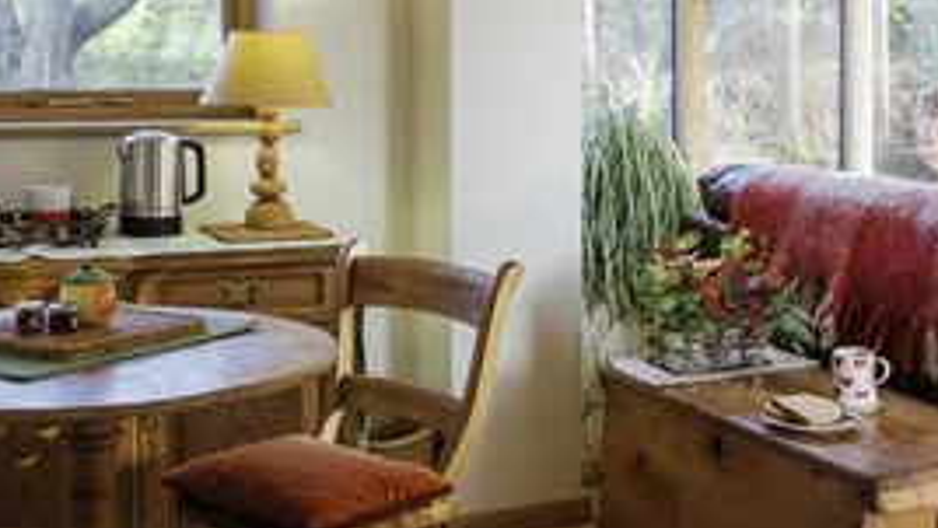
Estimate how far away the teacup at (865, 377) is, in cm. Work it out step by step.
Edge pixels: (860, 346), (860, 417)
Real size ≈ 14.7 cm
Apparent size = 417 - 346 = 71 px
Focal length ≈ 1410 px
Depth = focal length · real size / apparent size = 1410 · 14.7 / 71 = 291.9 cm
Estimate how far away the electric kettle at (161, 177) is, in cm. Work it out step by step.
Edge pixels: (161, 130), (161, 237)
Real size ≈ 26.8 cm
Apparent size = 237 - 130 = 107 px
Depth = focal length · real size / apparent size = 1410 · 26.8 / 107 = 353.2 cm
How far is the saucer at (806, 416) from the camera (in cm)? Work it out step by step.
Edge pixels: (762, 408), (862, 421)
Real size ≈ 19.8 cm
Apparent size = √((862 - 762)² + (421 - 408)²) = 101 px
Depth = focal length · real size / apparent size = 1410 · 19.8 / 101 = 276.4 cm
